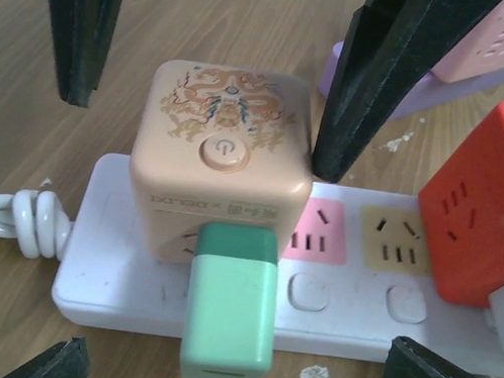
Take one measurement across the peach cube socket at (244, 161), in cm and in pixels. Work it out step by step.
Actual size ~ 5.4 cm
Edges: (131, 161), (310, 161)
Size in pixels = 310 - 131 = 179 px
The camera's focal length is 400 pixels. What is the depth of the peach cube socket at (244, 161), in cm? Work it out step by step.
Depth = focal length * actual size / size in pixels = 400 * 5.4 / 179 = 12.1 cm
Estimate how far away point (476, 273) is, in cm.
14.4
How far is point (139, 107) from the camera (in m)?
0.250
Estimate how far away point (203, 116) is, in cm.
12.8
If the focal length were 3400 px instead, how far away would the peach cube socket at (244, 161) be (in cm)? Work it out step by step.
Depth = focal length * actual size / size in pixels = 3400 * 5.4 / 179 = 102.6 cm
